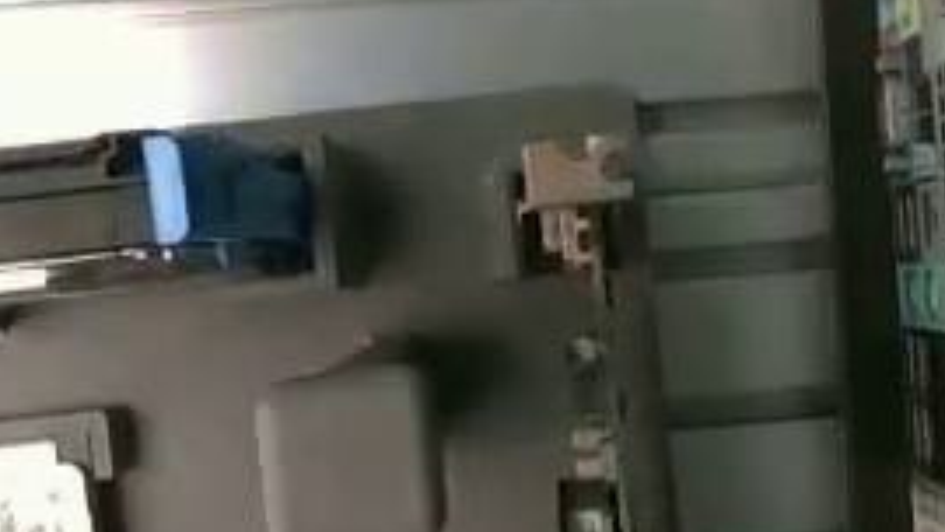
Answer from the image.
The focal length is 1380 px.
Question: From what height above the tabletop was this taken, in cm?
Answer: 36.9 cm

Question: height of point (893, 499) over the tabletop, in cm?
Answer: 1.7 cm

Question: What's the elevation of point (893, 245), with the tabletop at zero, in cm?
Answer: 2.0 cm

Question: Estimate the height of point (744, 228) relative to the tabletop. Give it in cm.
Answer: 0.0 cm

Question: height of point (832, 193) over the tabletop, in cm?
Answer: 1.6 cm

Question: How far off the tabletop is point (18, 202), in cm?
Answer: 15.4 cm

